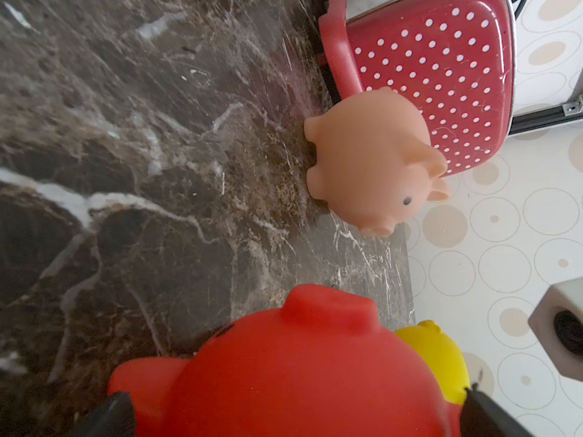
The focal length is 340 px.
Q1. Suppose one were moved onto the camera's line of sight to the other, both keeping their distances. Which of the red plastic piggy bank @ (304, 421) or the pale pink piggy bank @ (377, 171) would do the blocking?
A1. the red plastic piggy bank

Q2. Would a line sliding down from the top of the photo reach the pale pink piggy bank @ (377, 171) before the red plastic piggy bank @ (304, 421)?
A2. yes

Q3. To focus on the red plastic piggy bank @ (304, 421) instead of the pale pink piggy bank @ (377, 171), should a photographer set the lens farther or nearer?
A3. nearer

